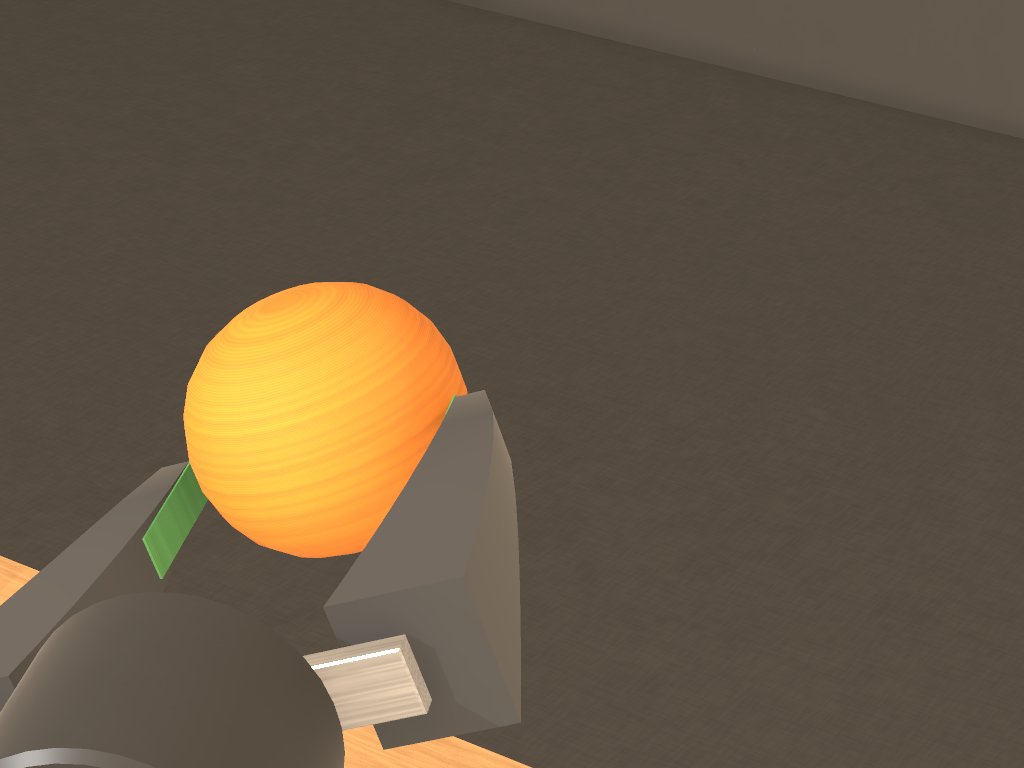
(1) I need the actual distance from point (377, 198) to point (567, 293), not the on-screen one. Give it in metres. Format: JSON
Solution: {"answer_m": 0.43}
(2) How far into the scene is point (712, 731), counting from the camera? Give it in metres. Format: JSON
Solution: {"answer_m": 2.52}
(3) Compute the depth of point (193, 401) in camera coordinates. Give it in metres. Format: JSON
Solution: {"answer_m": 0.60}
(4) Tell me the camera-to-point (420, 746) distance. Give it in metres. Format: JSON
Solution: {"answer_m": 0.84}
